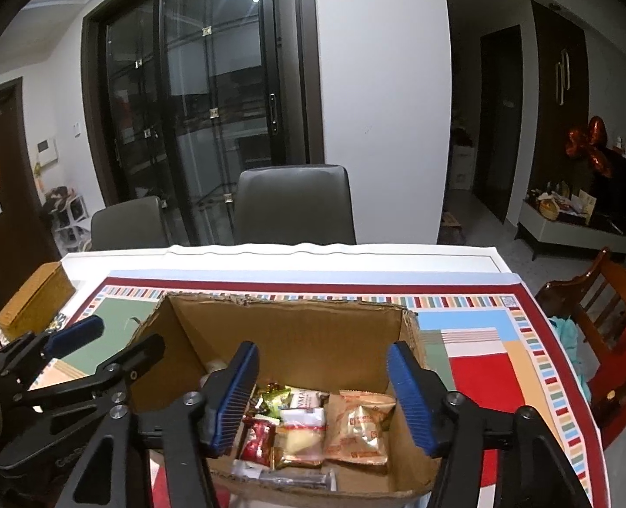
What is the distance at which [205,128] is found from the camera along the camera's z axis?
130.3 cm

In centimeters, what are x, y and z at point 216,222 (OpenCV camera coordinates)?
(-62.0, -20.9, 164.2)

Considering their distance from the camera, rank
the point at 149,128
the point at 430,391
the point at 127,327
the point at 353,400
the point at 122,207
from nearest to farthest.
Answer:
the point at 430,391
the point at 353,400
the point at 127,327
the point at 122,207
the point at 149,128

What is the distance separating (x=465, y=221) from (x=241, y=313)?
8.469ft

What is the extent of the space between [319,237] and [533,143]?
2.166m

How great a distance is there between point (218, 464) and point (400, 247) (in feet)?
1.706

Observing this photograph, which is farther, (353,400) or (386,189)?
(386,189)

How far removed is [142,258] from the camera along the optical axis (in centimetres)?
62.6

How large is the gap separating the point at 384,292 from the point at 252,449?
324 millimetres

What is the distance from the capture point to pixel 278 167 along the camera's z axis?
0.852m

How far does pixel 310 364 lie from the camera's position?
0.254 meters

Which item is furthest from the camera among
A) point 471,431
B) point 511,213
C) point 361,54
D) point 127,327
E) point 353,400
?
point 511,213

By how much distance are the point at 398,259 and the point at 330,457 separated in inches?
16.02

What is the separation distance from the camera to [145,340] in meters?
0.127

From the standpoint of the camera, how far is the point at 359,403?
0.228 m

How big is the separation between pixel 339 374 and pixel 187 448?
8.84 inches

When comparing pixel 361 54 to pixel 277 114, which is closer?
pixel 361 54

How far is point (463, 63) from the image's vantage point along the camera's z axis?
2393 millimetres

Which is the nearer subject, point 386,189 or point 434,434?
point 434,434

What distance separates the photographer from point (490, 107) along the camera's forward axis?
223.1 cm

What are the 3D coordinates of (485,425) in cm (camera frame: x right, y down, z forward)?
(5.6, 5.5, 6.0)

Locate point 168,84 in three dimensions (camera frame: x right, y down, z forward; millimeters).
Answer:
(-841, -997, 1165)

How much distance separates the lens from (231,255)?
1.939 ft
